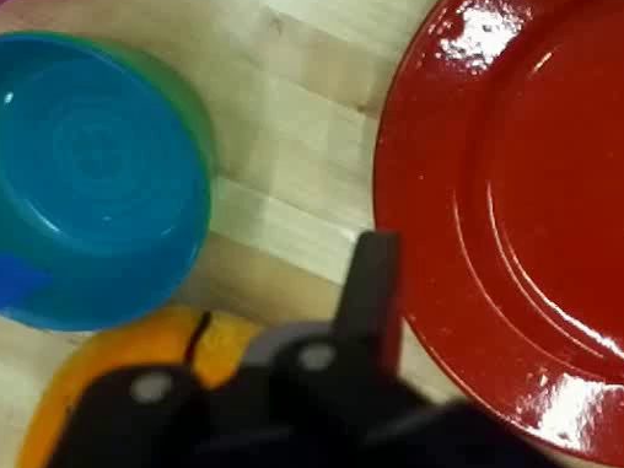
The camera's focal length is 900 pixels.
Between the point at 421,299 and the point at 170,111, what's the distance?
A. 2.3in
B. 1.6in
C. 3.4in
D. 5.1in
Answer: D.
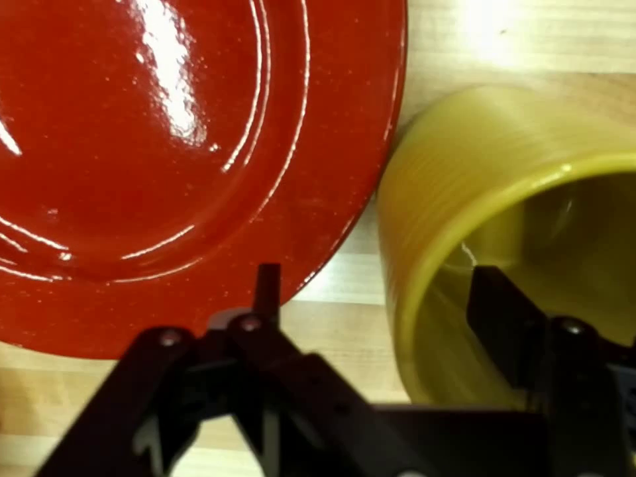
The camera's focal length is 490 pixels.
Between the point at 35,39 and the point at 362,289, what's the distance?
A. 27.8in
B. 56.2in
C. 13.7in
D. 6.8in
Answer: D.
